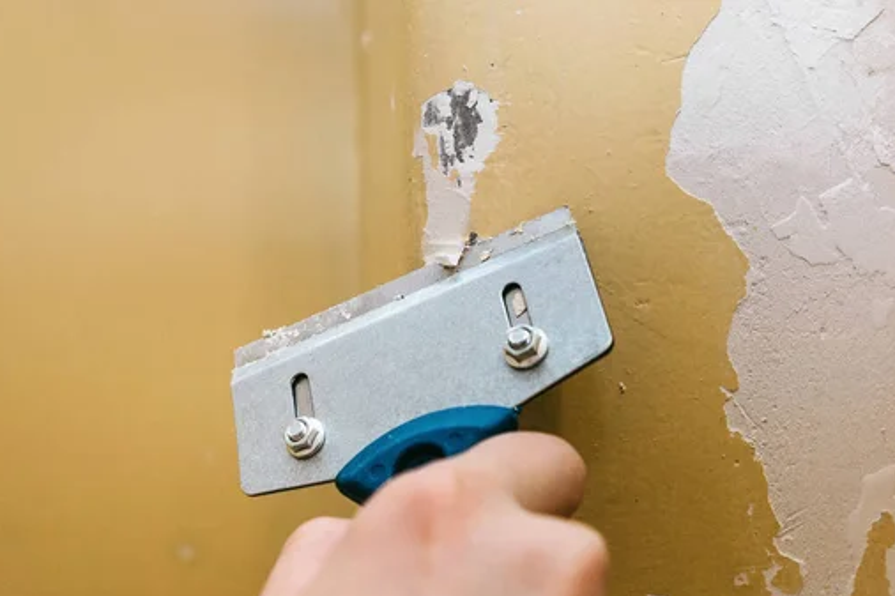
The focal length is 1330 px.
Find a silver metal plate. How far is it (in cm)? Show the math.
Position in the image: (416, 351)
Opposite edges: (239, 432), (589, 273)
Span in the image = √((589 - 239)² + (432 - 273)²) = 384 px
Actual span ≈ 10.1 cm
Distance = focal length · actual span / span in the image = 1330 · 10.1 / 384 = 35.0 cm
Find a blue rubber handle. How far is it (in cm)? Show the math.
Position in the image: (421, 446)
Opposite edges: (335, 481), (515, 409)
Span in the image = √((515 - 335)² + (481 - 409)²) = 194 px
Actual span ≈ 4.9 cm
Distance = focal length · actual span / span in the image = 1330 · 4.9 / 194 = 33.6 cm
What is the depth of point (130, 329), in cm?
47.3
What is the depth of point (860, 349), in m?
0.351
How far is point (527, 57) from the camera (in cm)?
37.6
